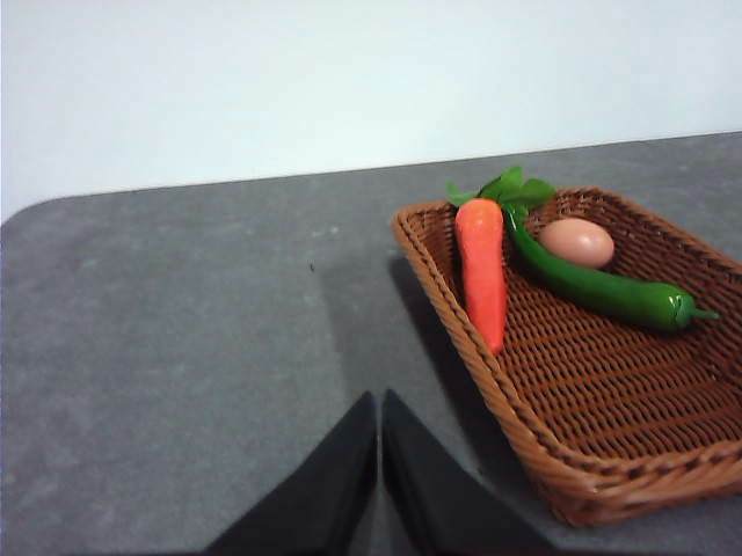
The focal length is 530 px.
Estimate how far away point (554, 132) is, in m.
0.779
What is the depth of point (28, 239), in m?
0.582
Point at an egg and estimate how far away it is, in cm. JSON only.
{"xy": [575, 240], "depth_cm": 41.1}
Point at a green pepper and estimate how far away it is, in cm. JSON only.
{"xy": [655, 306], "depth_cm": 33.6}
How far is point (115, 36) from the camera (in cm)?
61.6
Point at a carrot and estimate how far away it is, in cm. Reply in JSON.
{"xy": [480, 214], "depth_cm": 40.1}
